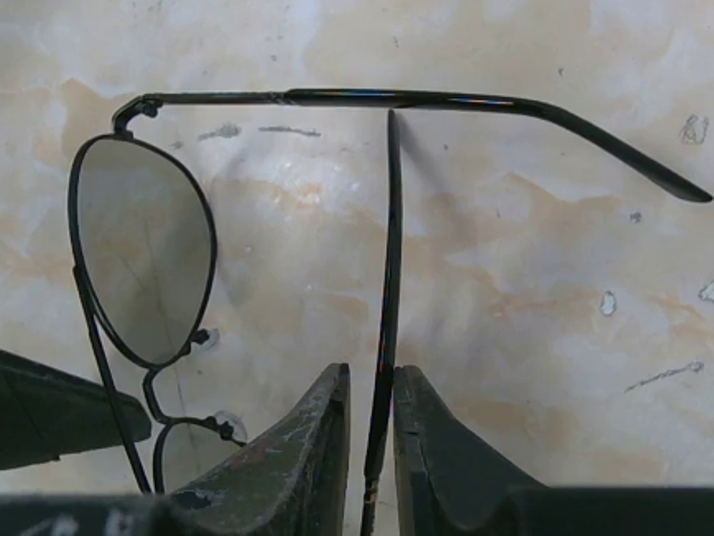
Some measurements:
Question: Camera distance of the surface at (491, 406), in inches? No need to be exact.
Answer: I'd estimate 7 inches.

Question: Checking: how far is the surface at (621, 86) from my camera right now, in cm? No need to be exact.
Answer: I'd say 16 centimetres.

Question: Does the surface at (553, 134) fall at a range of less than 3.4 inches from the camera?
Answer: no

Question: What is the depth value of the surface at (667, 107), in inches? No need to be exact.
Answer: Close to 6 inches.

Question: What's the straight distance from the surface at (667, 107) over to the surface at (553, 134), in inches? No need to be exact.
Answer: Roughly 1 inch in a straight line.

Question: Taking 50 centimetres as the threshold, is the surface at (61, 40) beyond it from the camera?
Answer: no

